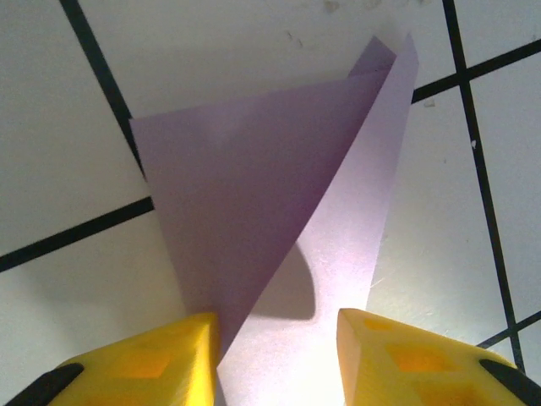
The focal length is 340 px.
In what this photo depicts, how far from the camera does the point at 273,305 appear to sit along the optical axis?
0.337ft

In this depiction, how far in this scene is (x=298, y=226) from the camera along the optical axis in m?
0.10

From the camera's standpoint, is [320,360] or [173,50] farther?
[320,360]

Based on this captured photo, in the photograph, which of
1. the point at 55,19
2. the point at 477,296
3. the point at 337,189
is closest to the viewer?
the point at 55,19

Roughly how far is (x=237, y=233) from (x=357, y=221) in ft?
0.12

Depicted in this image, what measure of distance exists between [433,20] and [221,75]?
0.07 meters

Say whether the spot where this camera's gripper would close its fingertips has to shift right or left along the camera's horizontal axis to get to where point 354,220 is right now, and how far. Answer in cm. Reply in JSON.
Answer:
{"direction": "right", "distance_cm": 2.4}

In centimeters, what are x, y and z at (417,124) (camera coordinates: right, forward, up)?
(4.6, 10.5, 2.6)

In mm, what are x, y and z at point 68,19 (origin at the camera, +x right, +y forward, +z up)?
(-48, 79, 44)

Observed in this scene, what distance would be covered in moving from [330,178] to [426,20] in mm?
55

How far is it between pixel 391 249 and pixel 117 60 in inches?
3.85

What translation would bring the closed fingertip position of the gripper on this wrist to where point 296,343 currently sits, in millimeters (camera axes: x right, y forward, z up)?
(6, 15, -10)

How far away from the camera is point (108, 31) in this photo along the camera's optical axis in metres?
0.08

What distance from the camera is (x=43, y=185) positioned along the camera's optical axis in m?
0.08

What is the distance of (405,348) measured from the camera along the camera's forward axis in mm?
70

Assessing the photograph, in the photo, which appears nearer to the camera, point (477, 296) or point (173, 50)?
point (173, 50)

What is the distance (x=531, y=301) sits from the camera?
5.14 inches

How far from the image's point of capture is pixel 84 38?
0.08 metres

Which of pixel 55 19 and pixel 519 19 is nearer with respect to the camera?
pixel 55 19

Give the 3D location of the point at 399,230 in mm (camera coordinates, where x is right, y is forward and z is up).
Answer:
(43, 111, -8)

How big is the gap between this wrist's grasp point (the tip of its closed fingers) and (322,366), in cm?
3.1

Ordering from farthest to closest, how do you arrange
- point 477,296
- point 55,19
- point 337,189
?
point 477,296 > point 337,189 > point 55,19

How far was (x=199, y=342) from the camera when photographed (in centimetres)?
7.4

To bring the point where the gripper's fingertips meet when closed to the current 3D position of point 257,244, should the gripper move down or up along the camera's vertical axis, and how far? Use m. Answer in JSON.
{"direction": "up", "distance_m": 0.023}

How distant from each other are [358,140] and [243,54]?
0.04 meters

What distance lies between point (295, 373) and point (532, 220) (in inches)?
4.05

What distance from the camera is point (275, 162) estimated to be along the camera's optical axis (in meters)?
0.10
